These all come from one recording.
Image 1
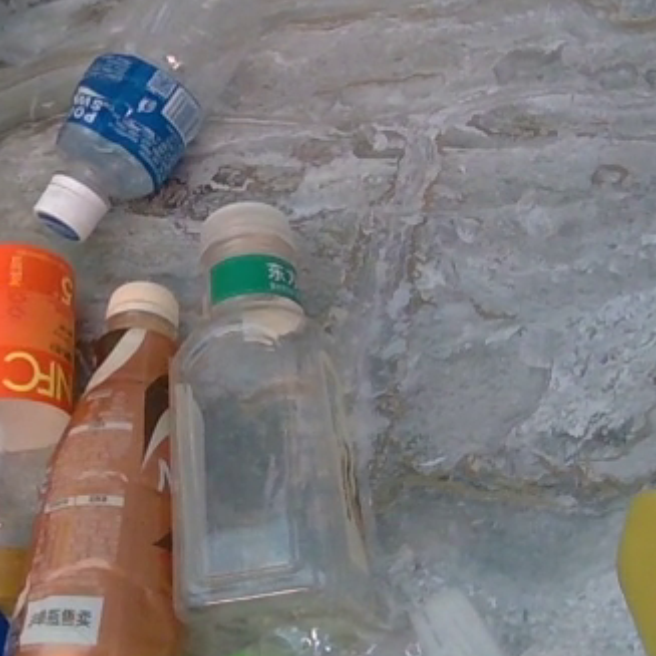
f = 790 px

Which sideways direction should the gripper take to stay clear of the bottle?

Right

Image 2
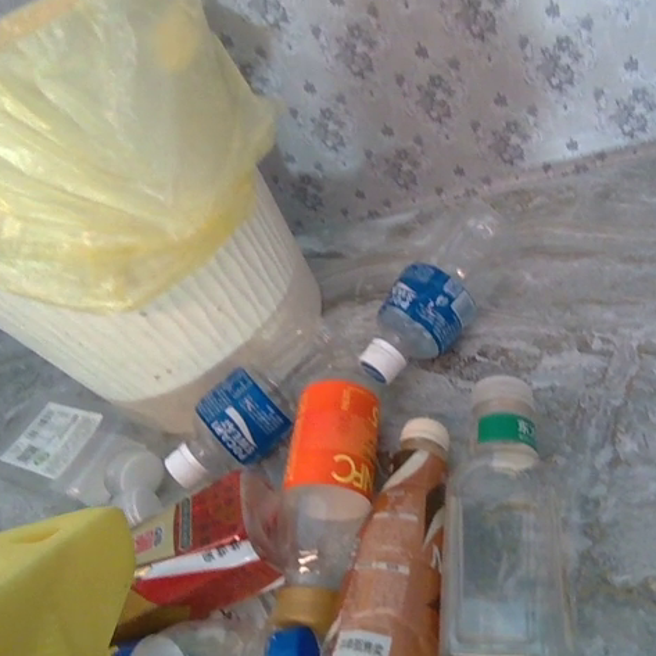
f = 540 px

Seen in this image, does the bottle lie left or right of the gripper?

Right

